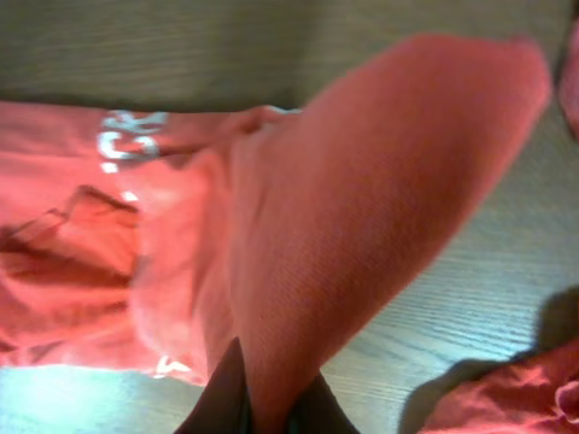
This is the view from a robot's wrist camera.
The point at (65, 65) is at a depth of 0.263 meters.
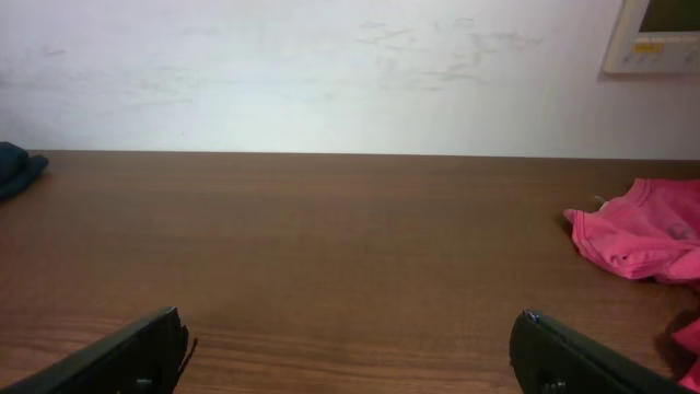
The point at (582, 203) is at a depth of 0.470 meters.
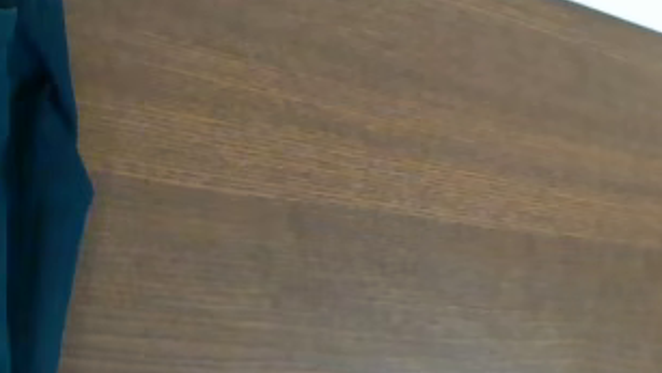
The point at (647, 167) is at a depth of 0.439 meters.
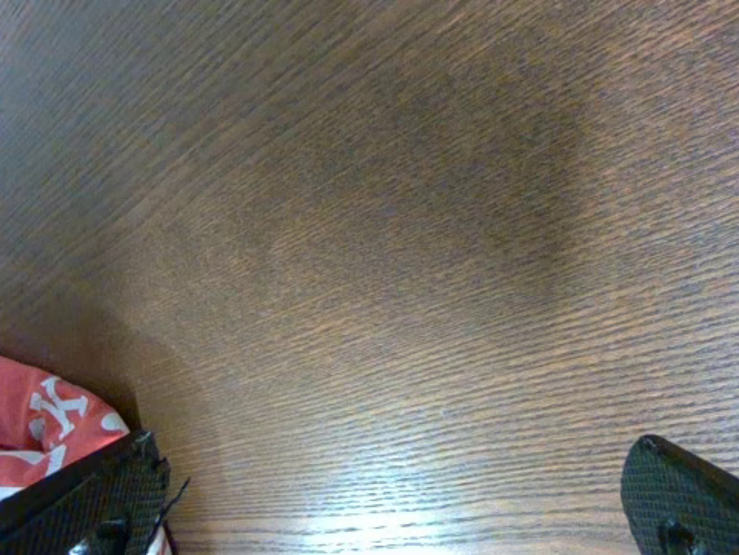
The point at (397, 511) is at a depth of 0.191 meters.
